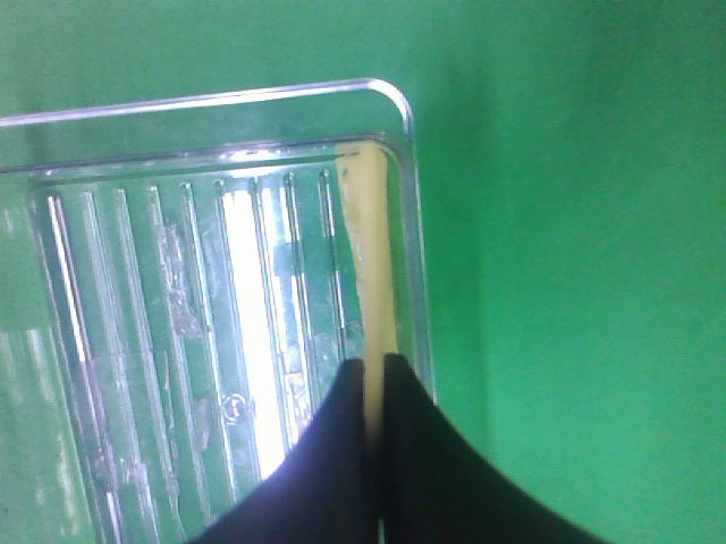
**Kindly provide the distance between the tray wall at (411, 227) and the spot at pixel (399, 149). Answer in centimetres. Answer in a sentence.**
distance from the tray wall at (411, 227) to the spot at pixel (399, 149) is roughly 2.4 cm

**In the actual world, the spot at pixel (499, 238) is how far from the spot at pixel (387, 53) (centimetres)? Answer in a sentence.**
In the real scene, the spot at pixel (499, 238) and the spot at pixel (387, 53) are separated by 6.4 cm, point to point.

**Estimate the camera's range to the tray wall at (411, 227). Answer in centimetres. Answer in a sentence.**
The picture puts the tray wall at (411, 227) at a depth of 17.4 cm.

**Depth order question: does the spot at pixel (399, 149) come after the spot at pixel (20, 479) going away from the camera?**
no

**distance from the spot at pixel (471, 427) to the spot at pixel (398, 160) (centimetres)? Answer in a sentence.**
From the spot at pixel (471, 427) to the spot at pixel (398, 160) it is 9.0 cm.

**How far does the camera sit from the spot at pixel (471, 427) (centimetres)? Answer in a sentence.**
The camera sees the spot at pixel (471, 427) at a depth of 18.6 cm.

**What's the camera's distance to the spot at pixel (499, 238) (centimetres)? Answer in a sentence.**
The estimated depth of the spot at pixel (499, 238) from the camera is 17.3 cm.

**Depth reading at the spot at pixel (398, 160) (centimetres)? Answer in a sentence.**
Judging by eye, the spot at pixel (398, 160) is 17.0 cm from the camera.

